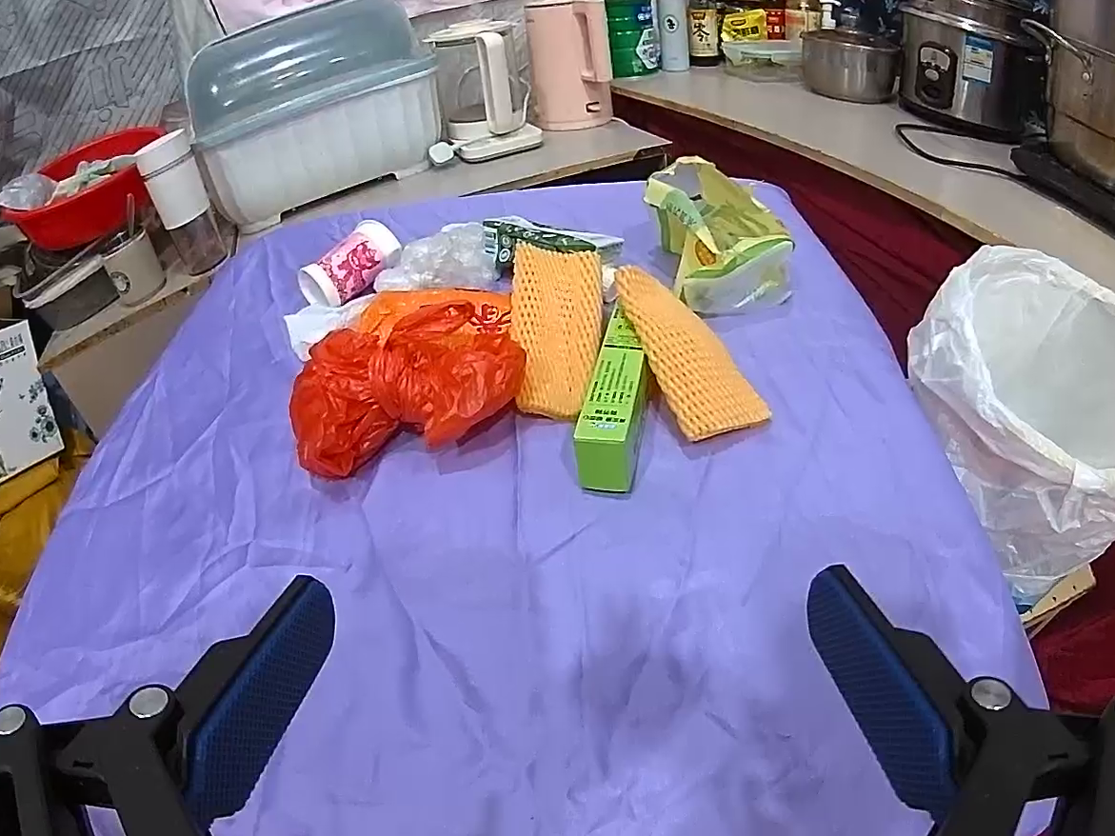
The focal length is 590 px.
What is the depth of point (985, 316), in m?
0.43
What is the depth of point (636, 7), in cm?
93.7
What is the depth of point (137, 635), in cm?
27.0
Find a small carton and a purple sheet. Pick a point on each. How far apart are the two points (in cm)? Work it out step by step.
Small carton: at (609, 423), depth ~ 31.4 cm
Purple sheet: at (572, 727), depth ~ 23.5 cm
Gap in the image plane ~ 13.6 cm
Depth gap = 31.4 - 23.5 = 7.9 cm
Distance = sqrt(gap in the image plane**2 + depth gap**2) = sqrt(13.6**2 + 7.9**2) = 15.7 cm
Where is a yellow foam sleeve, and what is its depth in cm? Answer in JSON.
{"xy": [709, 397], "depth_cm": 34.7}
